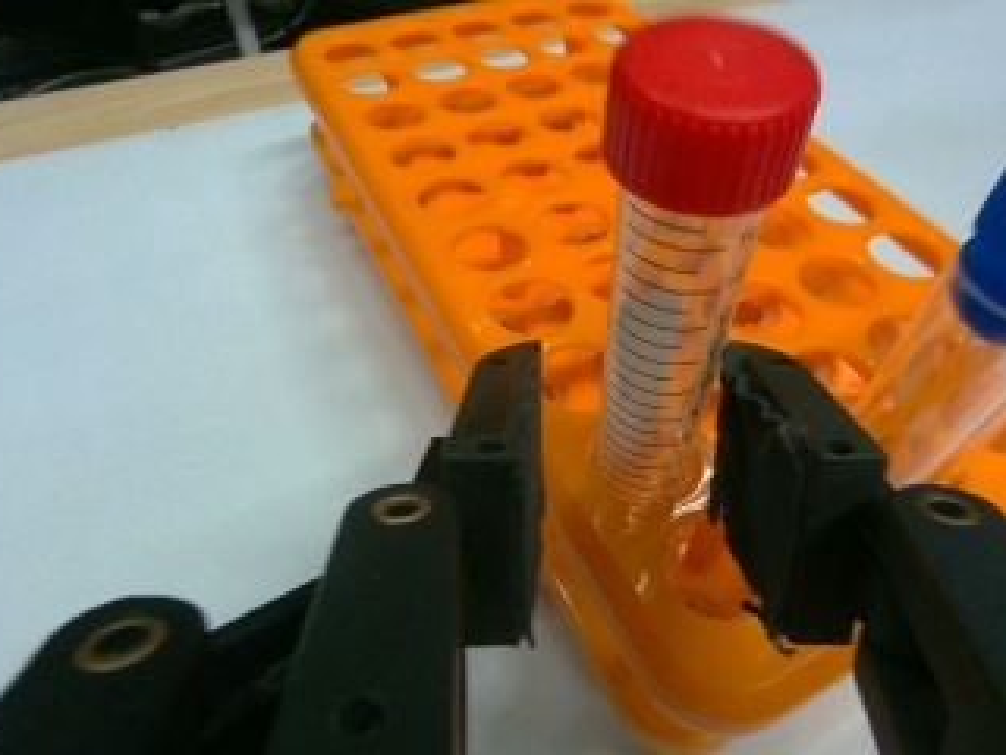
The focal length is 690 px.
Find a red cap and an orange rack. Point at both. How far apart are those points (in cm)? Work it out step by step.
Red cap: pixel (715, 83), depth ≈ 6.5 cm
Orange rack: pixel (454, 92), depth ≈ 21.1 cm
Gap in the image plane ≈ 7.8 cm
Depth gap = 21.1 − 6.5 = 14.6 cm
Distance = √(gap in the image plane² + depth gap²) = √(7.8² + 14.6²) = 16.6 cm
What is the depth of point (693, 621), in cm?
10.6
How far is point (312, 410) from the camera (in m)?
0.188
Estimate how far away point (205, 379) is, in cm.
19.3
